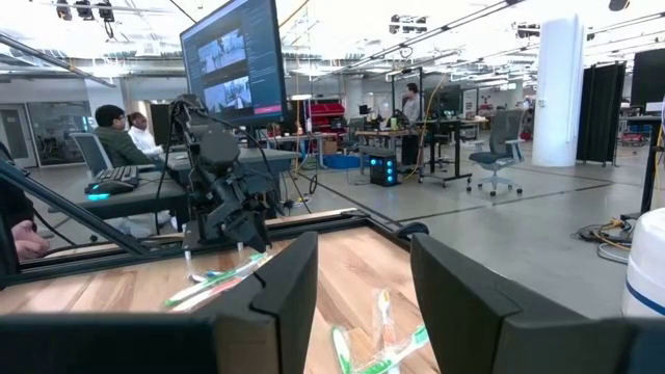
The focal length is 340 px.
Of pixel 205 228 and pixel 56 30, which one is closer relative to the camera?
pixel 205 228

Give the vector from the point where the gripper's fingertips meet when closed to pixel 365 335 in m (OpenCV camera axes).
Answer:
(0.030, 0.166, 0.313)

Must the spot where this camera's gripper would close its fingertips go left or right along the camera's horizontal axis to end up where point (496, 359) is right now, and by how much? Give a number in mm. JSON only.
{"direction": "right", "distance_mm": 19}

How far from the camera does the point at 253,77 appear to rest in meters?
1.133

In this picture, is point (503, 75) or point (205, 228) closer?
point (205, 228)

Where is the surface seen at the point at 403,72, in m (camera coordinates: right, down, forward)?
(1.240, -2.023, 5.883)

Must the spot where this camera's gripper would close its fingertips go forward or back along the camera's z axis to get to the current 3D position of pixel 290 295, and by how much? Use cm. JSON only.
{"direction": "back", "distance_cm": 4.3}

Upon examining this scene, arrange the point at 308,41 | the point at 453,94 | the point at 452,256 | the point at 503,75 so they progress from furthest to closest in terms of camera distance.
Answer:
the point at 503,75
the point at 308,41
the point at 453,94
the point at 452,256

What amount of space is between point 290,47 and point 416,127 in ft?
8.470

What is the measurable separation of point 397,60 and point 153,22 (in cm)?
420.5

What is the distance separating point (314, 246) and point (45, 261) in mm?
813

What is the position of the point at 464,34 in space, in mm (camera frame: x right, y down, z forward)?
(2383, -2760, 6039)

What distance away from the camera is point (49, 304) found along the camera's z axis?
1.741ft

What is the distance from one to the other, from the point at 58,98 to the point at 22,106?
0.485 metres

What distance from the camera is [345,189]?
5180 millimetres

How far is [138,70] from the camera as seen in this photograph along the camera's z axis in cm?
564.9

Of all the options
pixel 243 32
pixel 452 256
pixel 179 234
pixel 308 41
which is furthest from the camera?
pixel 308 41

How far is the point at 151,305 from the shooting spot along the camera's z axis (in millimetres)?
516

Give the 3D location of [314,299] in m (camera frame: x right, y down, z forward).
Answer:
(-0.005, 0.031, 0.095)

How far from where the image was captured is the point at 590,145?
5756 mm

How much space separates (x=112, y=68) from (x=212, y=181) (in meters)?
6.362

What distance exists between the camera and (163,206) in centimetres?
105.2

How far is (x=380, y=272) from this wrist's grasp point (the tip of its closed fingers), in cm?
50.2

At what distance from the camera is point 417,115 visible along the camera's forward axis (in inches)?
211.20

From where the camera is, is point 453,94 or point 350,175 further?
point 350,175

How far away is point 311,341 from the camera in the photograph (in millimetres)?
414

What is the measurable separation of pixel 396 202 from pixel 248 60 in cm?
351.2
